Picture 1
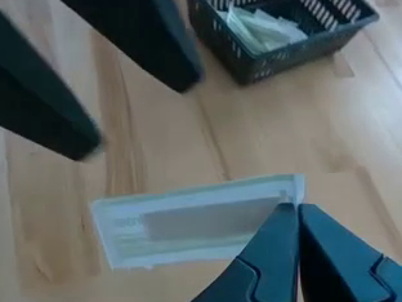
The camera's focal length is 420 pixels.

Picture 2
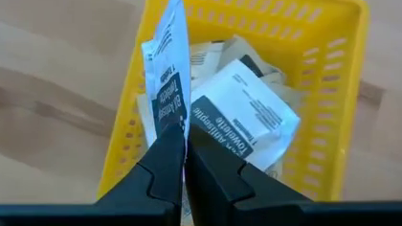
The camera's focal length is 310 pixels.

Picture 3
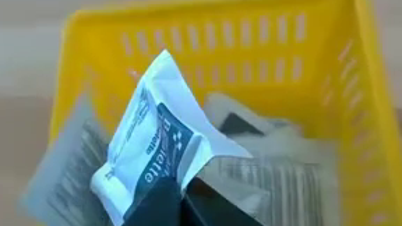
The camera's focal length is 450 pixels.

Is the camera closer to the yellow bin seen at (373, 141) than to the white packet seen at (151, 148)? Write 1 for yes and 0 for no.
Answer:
0
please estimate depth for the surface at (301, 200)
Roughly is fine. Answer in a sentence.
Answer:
From the lens, the surface at (301, 200) is about 18 cm away.
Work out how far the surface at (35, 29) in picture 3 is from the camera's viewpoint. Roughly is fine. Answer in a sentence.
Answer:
The image puts the surface at (35, 29) in picture 3 at a depth of 25 cm.
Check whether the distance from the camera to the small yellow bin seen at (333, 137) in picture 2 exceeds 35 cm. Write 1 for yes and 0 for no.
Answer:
0
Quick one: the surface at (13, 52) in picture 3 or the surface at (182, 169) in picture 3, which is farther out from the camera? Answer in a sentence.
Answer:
Of the surface at (182, 169) in picture 3 and the surface at (13, 52) in picture 3, the one with the larger depth is the surface at (13, 52) in picture 3.
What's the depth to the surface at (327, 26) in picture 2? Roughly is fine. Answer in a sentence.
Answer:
From where the picture was taken, the surface at (327, 26) in picture 2 is about 19 cm away.
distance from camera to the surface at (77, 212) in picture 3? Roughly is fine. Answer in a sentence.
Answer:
The distance from the camera to the surface at (77, 212) in picture 3 comes out to 14 cm.
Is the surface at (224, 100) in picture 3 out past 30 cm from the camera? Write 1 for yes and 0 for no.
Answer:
0
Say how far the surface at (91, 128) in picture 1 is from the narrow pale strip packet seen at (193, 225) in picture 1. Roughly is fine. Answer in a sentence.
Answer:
Taking depth into account, the surface at (91, 128) in picture 1 and the narrow pale strip packet seen at (193, 225) in picture 1 are 4 cm apart.
